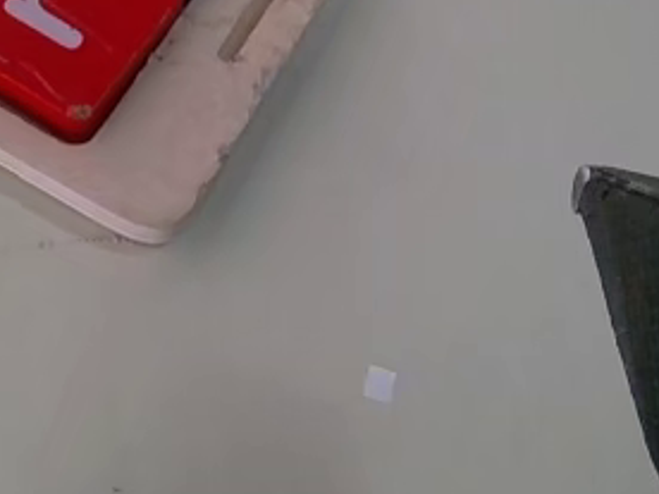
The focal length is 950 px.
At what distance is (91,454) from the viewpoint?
127 millimetres

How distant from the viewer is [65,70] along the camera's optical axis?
5.24 inches

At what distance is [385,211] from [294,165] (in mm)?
16

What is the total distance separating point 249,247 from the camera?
0.473ft

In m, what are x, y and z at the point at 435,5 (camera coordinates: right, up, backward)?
(0.019, 0.043, -0.170)

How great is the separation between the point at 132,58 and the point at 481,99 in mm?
62

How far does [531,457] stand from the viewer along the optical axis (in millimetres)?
146

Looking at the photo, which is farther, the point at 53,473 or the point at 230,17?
the point at 230,17

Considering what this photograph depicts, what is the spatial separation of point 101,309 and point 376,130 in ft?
0.179

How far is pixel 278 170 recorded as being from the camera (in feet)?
0.491

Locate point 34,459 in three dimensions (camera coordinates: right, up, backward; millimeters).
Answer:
(-39, -28, -125)

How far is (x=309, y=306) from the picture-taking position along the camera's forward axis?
0.144 meters

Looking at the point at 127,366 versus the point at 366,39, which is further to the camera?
the point at 366,39

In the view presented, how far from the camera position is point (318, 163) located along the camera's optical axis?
152 millimetres

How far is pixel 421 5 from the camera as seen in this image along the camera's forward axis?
0.555ft

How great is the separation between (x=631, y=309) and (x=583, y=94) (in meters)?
0.081

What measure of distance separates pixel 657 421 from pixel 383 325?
5.5cm

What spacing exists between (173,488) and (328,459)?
0.073 feet

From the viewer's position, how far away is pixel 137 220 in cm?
13.5

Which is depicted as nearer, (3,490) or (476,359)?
(3,490)

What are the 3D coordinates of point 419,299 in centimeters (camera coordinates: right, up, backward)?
(1.3, -0.8, -14.9)
